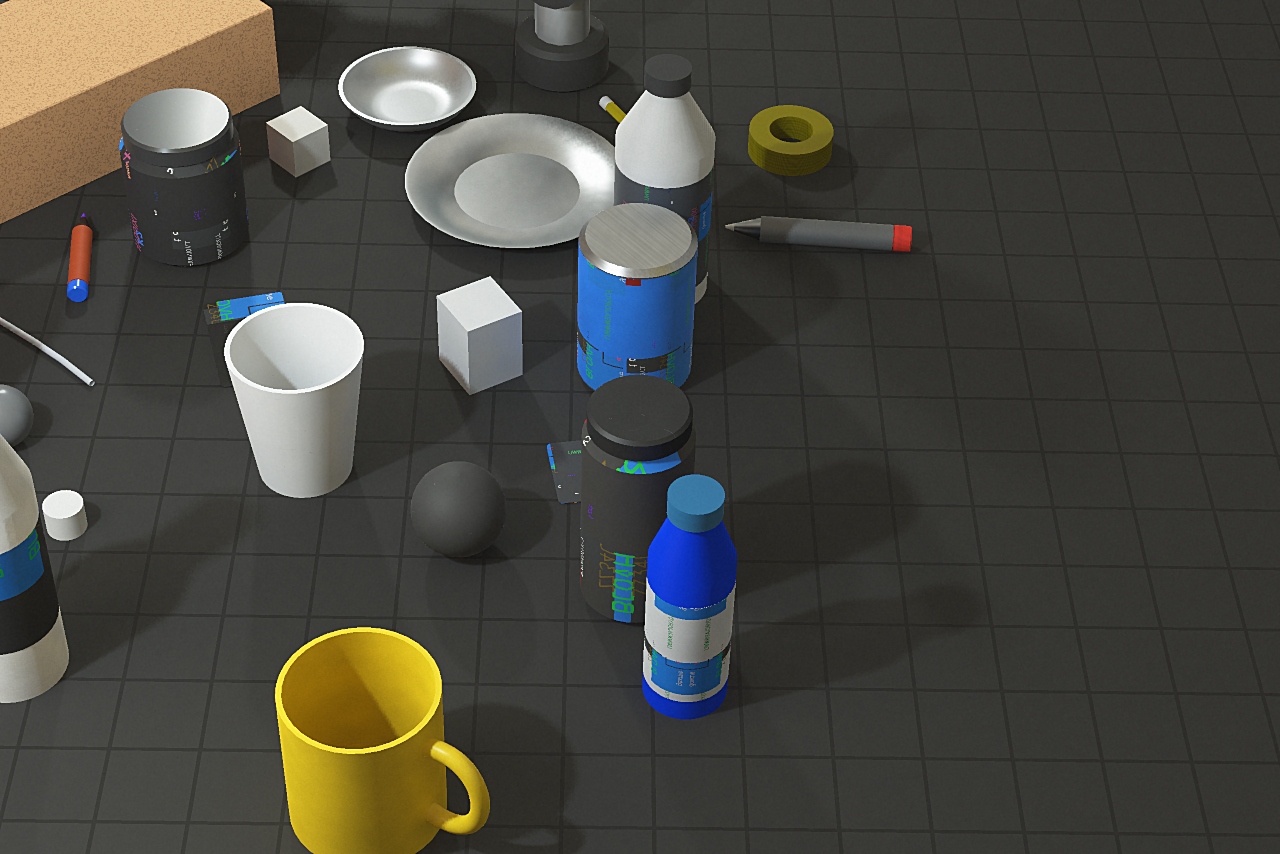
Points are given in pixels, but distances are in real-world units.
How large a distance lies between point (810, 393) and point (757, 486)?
95 mm

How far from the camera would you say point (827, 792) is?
4.137ft

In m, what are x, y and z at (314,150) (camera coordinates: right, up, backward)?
(-0.232, 0.197, -1.652)

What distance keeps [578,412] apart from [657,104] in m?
0.201

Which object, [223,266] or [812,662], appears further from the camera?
[223,266]

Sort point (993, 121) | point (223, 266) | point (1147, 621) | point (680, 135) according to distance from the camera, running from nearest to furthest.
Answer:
point (1147, 621), point (680, 135), point (223, 266), point (993, 121)

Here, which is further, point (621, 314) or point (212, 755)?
point (621, 314)

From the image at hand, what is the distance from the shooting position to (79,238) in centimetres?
157.4

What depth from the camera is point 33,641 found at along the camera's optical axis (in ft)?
4.165

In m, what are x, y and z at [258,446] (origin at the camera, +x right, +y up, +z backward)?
(-0.229, -0.012, -1.393)

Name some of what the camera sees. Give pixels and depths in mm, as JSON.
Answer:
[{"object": "mug", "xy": [363, 711], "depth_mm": 1255}, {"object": "jar", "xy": [629, 485], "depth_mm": 1266}]

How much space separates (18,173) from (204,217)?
148mm

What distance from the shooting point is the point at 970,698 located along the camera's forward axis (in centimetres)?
131.3

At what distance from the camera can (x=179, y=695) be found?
1299mm

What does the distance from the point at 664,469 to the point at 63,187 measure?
58.6cm

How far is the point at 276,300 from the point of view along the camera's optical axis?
5.090 feet

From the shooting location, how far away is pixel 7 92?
159.1 cm

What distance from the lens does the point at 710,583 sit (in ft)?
4.017
